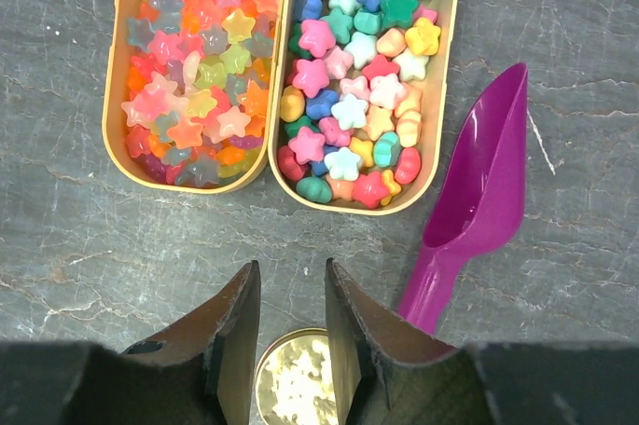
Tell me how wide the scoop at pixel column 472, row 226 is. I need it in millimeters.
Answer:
55 mm
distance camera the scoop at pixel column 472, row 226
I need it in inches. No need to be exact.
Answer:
9 in.
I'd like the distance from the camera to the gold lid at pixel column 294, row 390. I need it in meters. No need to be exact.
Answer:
Around 0.28 m.
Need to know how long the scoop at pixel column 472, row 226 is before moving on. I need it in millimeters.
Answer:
I make the scoop at pixel column 472, row 226 about 150 mm.
